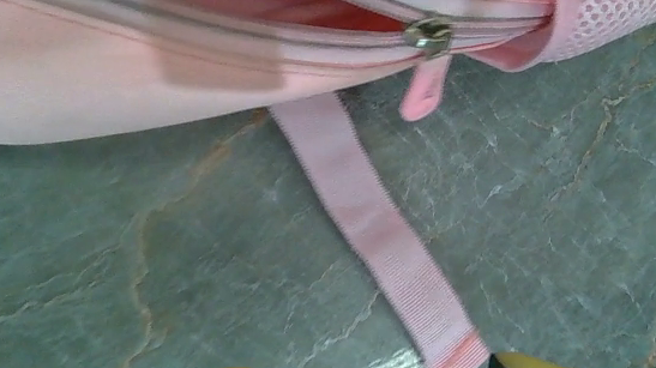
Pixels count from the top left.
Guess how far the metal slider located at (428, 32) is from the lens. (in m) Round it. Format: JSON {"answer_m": 0.13}
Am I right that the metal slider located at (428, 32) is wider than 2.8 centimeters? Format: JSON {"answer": false}
